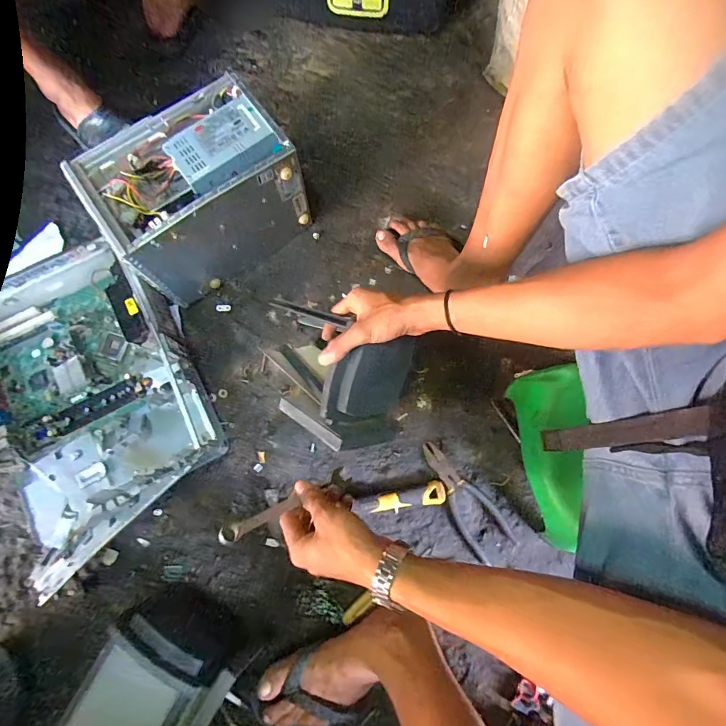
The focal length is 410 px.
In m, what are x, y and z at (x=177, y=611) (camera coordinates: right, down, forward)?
(-0.276, 0.370, 0.605)

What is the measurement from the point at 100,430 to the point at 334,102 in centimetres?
74.6

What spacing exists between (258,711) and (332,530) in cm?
32.5

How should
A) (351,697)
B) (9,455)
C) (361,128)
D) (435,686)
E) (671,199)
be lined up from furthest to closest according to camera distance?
(361,128)
(9,455)
(351,697)
(435,686)
(671,199)

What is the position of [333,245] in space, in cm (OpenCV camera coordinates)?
(-5.4, -21.5, 74.2)

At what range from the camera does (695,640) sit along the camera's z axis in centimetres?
25.3

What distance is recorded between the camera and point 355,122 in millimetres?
798

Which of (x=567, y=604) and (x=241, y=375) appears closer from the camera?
(x=567, y=604)

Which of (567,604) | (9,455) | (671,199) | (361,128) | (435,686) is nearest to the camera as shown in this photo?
(567,604)

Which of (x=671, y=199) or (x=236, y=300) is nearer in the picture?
(x=671, y=199)

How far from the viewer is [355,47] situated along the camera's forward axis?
2.809 ft

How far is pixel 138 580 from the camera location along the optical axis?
631 mm

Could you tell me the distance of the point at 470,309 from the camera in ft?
1.405

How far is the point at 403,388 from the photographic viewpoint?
2.244 feet

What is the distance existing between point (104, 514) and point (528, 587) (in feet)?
1.900

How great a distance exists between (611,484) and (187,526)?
1.969 ft

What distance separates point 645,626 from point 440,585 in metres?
0.143

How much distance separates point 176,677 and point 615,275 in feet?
2.060

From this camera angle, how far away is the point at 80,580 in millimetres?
629

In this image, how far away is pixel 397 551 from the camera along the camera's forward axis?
0.379m

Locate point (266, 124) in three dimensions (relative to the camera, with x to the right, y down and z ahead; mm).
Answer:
(-138, -339, 579)

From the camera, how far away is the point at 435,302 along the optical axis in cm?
44.7

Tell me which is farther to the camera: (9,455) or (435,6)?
(435,6)
